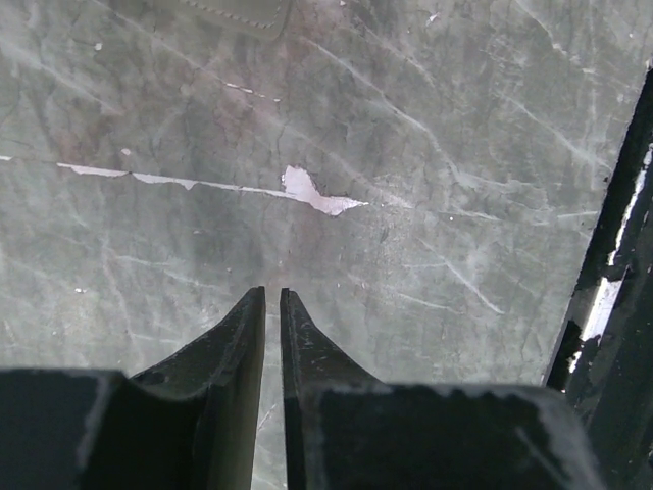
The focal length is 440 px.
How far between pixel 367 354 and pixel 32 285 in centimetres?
14.2

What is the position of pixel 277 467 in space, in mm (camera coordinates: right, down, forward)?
(-24, 105, 206)

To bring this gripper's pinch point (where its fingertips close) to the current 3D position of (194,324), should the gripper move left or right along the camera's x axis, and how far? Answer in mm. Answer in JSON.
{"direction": "left", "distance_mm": 37}

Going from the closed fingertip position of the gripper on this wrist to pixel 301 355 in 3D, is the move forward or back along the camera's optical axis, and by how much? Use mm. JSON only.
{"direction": "back", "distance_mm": 60}

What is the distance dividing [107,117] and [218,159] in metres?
0.042

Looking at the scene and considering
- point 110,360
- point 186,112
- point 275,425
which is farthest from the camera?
point 275,425

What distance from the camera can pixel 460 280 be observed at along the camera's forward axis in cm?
19.3

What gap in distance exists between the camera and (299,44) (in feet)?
0.515

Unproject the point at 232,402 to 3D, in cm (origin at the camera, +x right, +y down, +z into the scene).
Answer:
(-1.6, 2.6, 7.1)

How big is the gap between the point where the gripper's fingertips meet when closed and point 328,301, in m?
0.043

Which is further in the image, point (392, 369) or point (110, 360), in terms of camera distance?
point (392, 369)

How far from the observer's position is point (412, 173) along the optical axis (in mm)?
177

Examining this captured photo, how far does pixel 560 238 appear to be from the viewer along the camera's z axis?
19.5 centimetres

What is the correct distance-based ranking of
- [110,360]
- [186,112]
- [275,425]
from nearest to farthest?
[186,112] < [110,360] < [275,425]

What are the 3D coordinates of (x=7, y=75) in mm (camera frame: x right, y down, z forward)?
(-111, -59, 144)

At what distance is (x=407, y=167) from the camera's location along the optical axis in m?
0.176

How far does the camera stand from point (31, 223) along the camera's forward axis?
158mm

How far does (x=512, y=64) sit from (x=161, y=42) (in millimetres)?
129

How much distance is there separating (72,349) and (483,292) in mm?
176

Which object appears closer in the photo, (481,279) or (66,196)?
(66,196)

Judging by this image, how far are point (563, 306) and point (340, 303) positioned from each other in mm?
102

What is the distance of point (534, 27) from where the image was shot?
169 millimetres

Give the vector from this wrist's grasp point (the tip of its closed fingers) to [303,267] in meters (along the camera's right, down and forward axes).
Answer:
(0.009, -0.009, 0.032)

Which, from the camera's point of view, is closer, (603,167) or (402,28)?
(402,28)

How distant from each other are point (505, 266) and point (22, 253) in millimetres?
197

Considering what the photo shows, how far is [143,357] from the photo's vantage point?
0.591ft

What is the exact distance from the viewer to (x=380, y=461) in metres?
0.030
